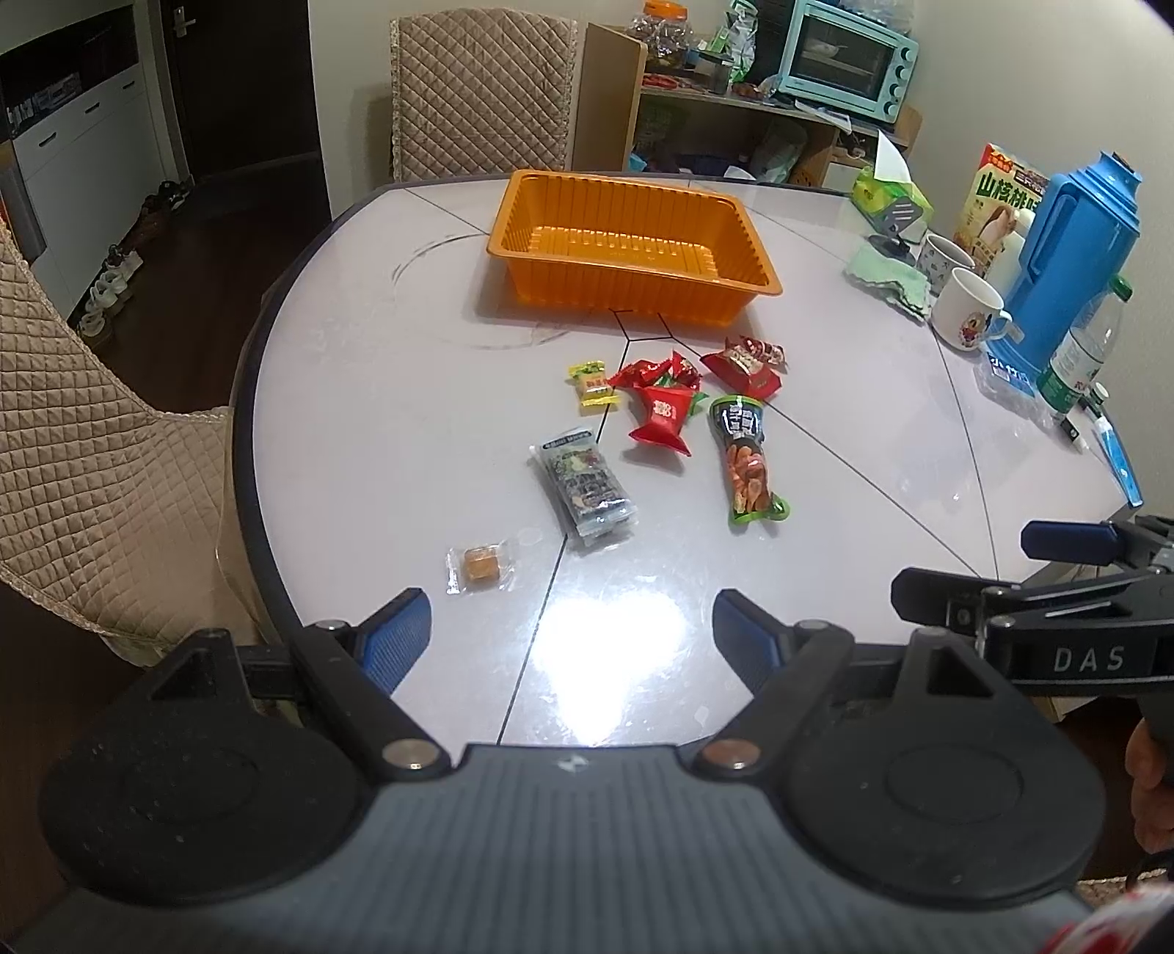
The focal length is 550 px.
How much jaw opening does the dark flat packet at (584, 489) require?
(A) 0.7cm
(B) 2.3cm
(C) 1.3cm
(D) 4.1cm
D
Work out how far the dark flat packet at (584, 489) is from the camera's viewpoint.
(A) 36.6cm
(B) 18.2cm
A
